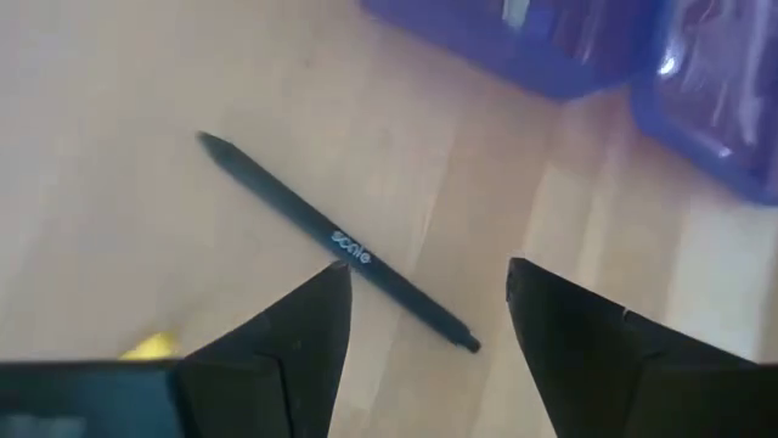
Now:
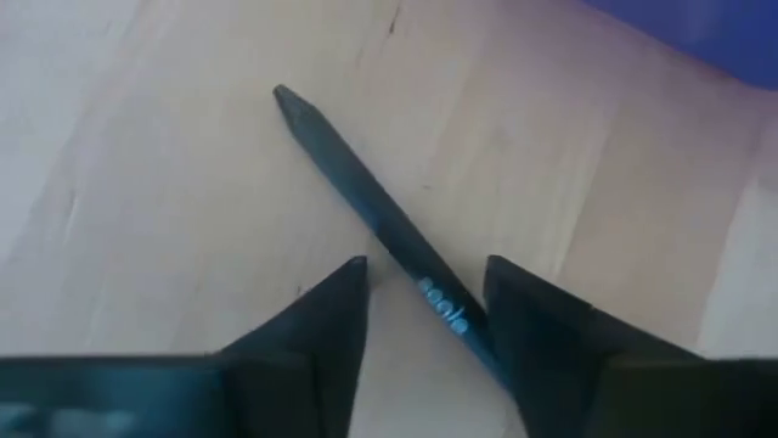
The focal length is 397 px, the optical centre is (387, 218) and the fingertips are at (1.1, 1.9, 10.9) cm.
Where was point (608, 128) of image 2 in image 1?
[455, 136]
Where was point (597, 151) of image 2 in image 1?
[448, 151]
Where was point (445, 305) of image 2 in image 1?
[354, 247]
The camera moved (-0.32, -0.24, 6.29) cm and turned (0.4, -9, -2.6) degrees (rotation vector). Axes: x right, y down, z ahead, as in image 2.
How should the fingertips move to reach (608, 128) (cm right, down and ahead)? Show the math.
Same point in image 1: (455, 136)
Lens distortion: small
With the camera's turn undone = (455, 136) rotated by (-0.4, 9, 2.6) degrees = (525, 140)
Parallax in x = 525 − 608 = -83 px
Pixels from centre = 525 − 387 = 138 px
Depth = (focal length × move right − pixels from centre × move ahead) / parallax = (397 × (-0.32) − 138 × 6.29) / (-83) = (-127.04 − 868.02) / (-83) = -995.06 / (-83) = 12.0 cm
Right of the camera = (x − centre x) × depth / focal length = (608 − 387) × 12.0 / 397 = 6.7 cm
Down from the camera = (y − centre y) × depth / focal length = (128 − 218) × 12.0 / 397 = -2.7 cm
Offset = (right, down, depth) − fingertips = (6.7, -2.7, 12.0) − (1.1, 1.9, 10.9) = (5.6, -4.6, 1.1) cm
Would the fingertips close on that exact spot? no
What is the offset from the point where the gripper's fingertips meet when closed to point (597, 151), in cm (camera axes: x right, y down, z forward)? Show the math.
Same point in image 1: (448, 151)
Lens distortion: small
With the camera's turn undone = (448, 151) rotated by (-0.4, 9, 2.6) degrees = (517, 156)
Parallax in x = 517 − 597 = -80 px
Pixels from centre = 517 − 387 = 130 px
Depth = (focal length × move right − pixels from centre × move ahead) / parallax = (397 × (-0.32) − 130 × 6.29) / (-80) = (-127.04 − 817.7) / (-80) = -944.74 / (-80) = 11.8 cm
Right of the camera = (x − centre x) × depth / focal length = (597 − 387) × 11.8 / 397 = 6.2 cm
Down from the camera = (y − centre y) × depth / focal length = (151 − 218) × 11.8 / 397 = -2.0 cm
Offset = (right, down, depth) − fingertips = (6.2, -2.0, 11.8) − (1.1, 1.9, 10.9) = (5.1, -3.9, 0.9) cm
Would the fingertips close on that exact spot? no
